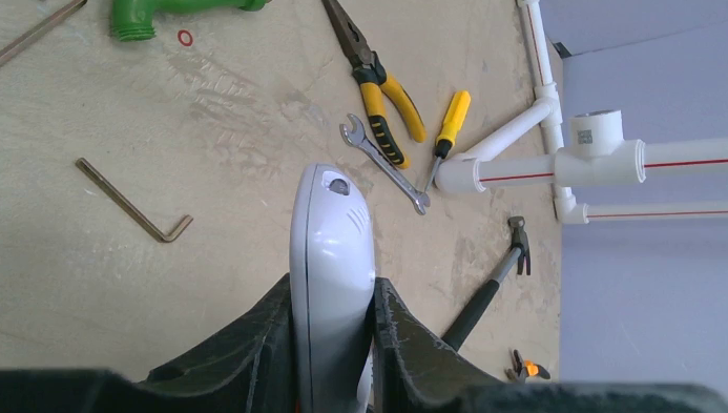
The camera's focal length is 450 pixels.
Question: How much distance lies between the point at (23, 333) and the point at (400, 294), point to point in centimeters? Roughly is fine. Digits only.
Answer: 28

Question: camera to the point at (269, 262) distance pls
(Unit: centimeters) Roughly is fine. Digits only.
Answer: 29

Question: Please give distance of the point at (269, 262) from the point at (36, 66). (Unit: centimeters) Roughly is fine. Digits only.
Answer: 16

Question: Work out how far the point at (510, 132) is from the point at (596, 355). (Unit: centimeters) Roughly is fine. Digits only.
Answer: 46

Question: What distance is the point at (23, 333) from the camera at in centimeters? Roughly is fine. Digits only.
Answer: 19

